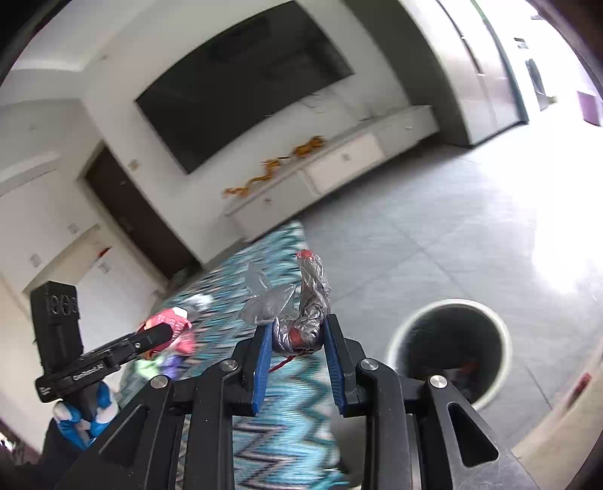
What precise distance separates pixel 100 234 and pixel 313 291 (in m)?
3.17

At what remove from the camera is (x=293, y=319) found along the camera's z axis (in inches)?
4.47

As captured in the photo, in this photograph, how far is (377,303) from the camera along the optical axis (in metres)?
0.84

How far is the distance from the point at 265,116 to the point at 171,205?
42.59 inches

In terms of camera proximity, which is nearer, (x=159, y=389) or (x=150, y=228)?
(x=159, y=389)

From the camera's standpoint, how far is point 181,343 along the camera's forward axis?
404mm

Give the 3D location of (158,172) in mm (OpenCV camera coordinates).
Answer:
(-1172, -753, 1595)

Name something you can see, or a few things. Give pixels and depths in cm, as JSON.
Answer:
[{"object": "crumpled silver wrapper", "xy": [305, 305], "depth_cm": 11.5}, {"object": "white-rimmed dark bin", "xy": [450, 347], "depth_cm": 43.7}]

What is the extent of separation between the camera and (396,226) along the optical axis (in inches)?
43.76

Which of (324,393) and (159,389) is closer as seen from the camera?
(159,389)

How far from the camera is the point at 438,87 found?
106.7 cm

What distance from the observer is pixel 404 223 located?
108.9cm

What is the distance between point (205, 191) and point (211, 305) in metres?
1.53

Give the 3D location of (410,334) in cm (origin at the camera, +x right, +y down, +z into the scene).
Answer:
(23.4, 15.0, 42.6)

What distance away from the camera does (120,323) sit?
1893 millimetres

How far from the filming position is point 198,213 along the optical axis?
1.83 meters

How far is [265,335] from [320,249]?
4.129ft

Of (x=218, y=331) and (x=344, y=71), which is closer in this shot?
(x=218, y=331)
